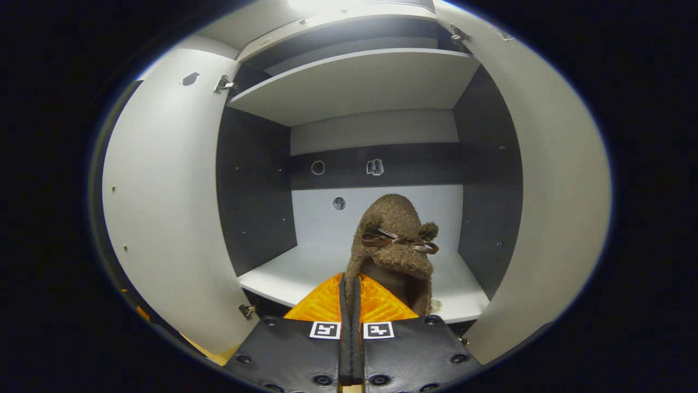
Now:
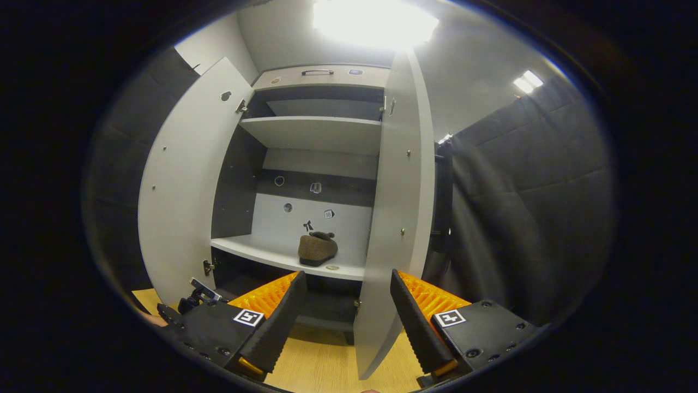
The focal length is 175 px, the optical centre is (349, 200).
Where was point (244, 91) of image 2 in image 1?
[221, 65]
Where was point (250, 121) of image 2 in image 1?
[243, 96]
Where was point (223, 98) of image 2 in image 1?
[187, 82]
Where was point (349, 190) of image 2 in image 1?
[425, 164]
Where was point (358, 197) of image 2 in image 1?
[440, 171]
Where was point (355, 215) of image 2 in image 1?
[440, 199]
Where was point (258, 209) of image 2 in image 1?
[298, 213]
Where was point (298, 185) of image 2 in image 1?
[347, 169]
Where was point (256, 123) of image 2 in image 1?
[252, 95]
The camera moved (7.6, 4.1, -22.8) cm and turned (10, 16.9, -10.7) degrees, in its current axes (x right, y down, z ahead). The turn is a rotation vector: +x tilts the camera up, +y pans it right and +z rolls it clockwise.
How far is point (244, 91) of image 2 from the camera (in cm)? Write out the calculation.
Same point in image 1: (221, 65)
Lens distortion: too large to triangulate
Depth by eye ≈ 39.8 cm
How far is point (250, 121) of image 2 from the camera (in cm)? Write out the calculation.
Same point in image 1: (243, 96)
Lens distortion: too large to triangulate
Depth by eye ≈ 45.2 cm
